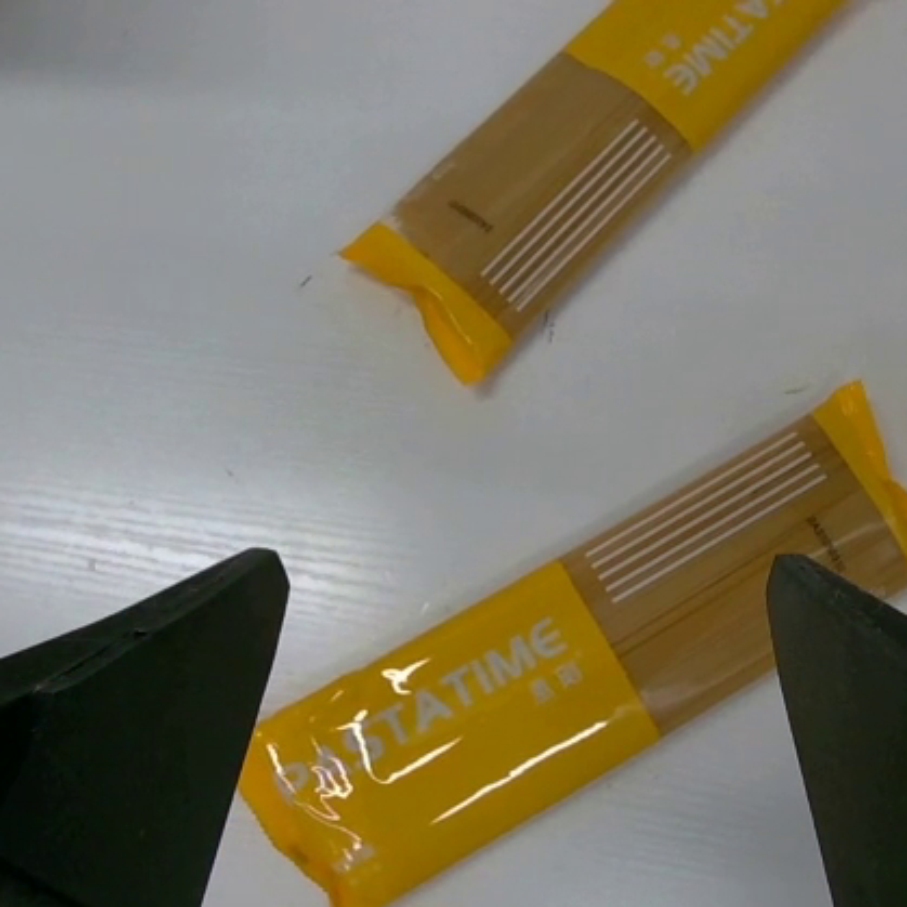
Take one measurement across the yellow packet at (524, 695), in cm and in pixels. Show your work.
True span ~ 29.2 cm
Opposite edges: (277, 845), (888, 476)
Apparent span = sqrt((888 - 277)**2 + (845 - 476)**2) = 714 px
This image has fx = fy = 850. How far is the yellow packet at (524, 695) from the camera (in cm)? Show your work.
Depth = focal length * true span / apparent span = 850 * 29.2 / 714 = 34.8 cm
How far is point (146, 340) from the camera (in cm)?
39.5
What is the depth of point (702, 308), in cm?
40.1
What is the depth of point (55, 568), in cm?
37.2
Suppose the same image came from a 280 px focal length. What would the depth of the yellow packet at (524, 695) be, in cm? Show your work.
Depth = focal length * true span / apparent span = 280 * 29.2 / 714 = 11.5 cm
